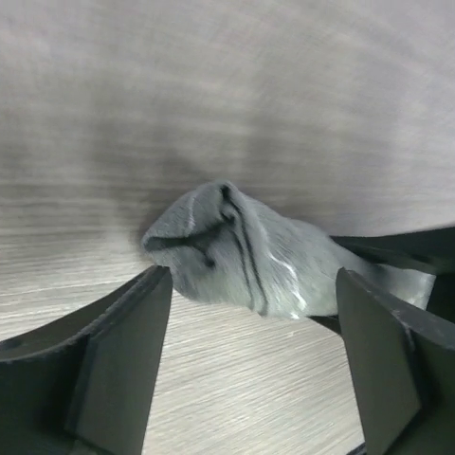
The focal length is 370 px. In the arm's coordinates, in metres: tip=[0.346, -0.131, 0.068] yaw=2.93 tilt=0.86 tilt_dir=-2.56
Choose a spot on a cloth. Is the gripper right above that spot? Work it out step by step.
Cloth: pixel (229, 251)
Going straight down, the gripper lands at: (217, 256)
Offset right in the image ~ 0.006 m
Offset up in the image ~ 0.001 m
Image right, in the arm's axes = (cos(yaw), sin(yaw)) = (cos(2.93), sin(2.93)) = (-0.978, 0.210)
Image up, in the arm's axes = (-sin(yaw), cos(yaw)) = (-0.210, -0.978)
Move = offset right * image right + offset up * image up = 0.006 * (-0.978, 0.210) + 0.001 * (-0.210, -0.978) = (-0.006, 0.000) m
New position = tip + move = (0.346, -0.131) + (-0.006, 0.000) = (0.340, -0.131) m
Length of the move = sqrt((-0.006)**2 + 0.000**2) = 0.006 m
Lined up (within 0.02 m)? 0.006 < 0.02, so yes
